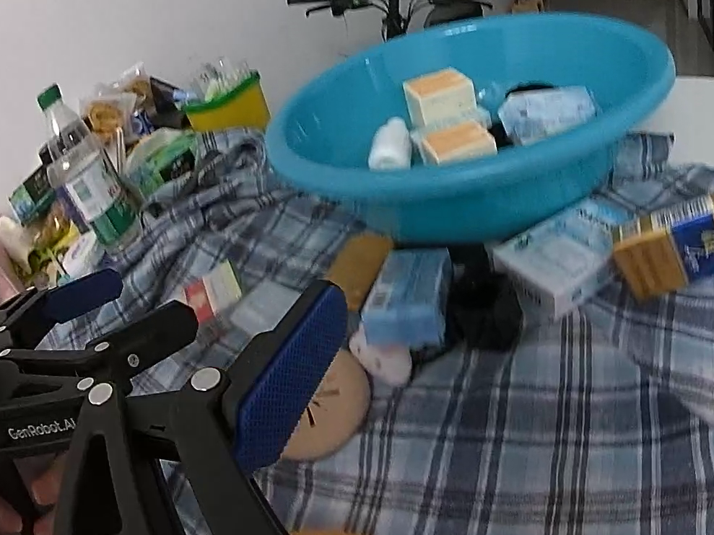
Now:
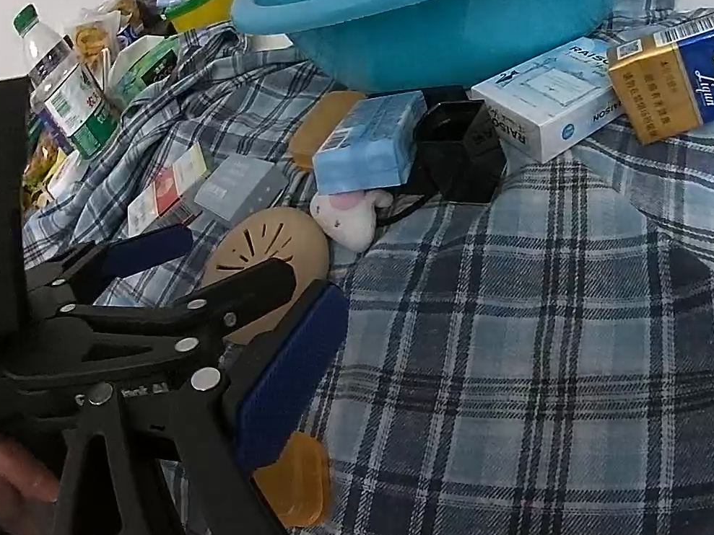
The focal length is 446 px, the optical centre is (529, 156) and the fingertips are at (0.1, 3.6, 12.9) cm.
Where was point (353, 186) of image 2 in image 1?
[397, 340]
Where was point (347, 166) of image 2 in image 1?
[393, 325]
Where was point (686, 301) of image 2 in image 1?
[671, 434]
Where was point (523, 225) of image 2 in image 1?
[539, 374]
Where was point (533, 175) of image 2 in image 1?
[547, 332]
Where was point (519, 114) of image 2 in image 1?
[536, 282]
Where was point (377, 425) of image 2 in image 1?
[423, 529]
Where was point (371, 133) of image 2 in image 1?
[411, 296]
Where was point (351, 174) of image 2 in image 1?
[397, 331]
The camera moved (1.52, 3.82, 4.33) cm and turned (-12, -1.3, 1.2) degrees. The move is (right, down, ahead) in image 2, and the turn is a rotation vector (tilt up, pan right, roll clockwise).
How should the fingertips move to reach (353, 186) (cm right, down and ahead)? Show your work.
Match in image 1: (397, 340)
Lens distortion: large, but it has little effect on this depth
Corrected for the turn = (397, 340) rotated by (12, 1.3, -1.2) degrees = (418, 240)
Shift in x = 418 - 353 = 65 px
Pixels from centre = 418 - 529 = -111 px
Depth = (focal length × move right - pixels from centre × move ahead) / shift = (446 × 1.52 - (-111) × 4.33) / 65 = (677.92 - (-480.63)) / 65 = 1158.55 / 65 = 17.8 cm
Right of the camera ≈ -7.5 cm
Down from the camera ≈ 1.2 cm
From the fingertips = (right, down, depth) - fingertips = (-7.5, 1.2, 17.8) - (0.1, 3.6, 12.9) = (-7.6, -2.4, 4.9) cm
Between the fingers? no
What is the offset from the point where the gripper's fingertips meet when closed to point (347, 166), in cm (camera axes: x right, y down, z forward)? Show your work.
Match in image 1: (393, 325)
Lens distortion: large, but it has little effect on this depth
Corrected for the turn = (393, 325) rotated by (12, 1.3, -1.2) degrees = (413, 226)
Shift in x = 413 - 347 = 66 px
Pixels from centre = 413 - 529 = -116 px
Depth = (focal length × move right - pixels from centre × move ahead) / shift = (446 × 1.52 - (-116) × 4.33) / 66 = (677.92 - (-502.28)) / 66 = 1180.2 / 66 = 17.9 cm
Right of the camera ≈ -7.8 cm
Down from the camera ≈ 0.4 cm
From the fingertips = (right, down, depth) - fingertips = (-7.8, 0.4, 17.9) - (0.1, 3.6, 12.9) = (-7.9, -3.2, 5.0) cm
Between the fingers? no
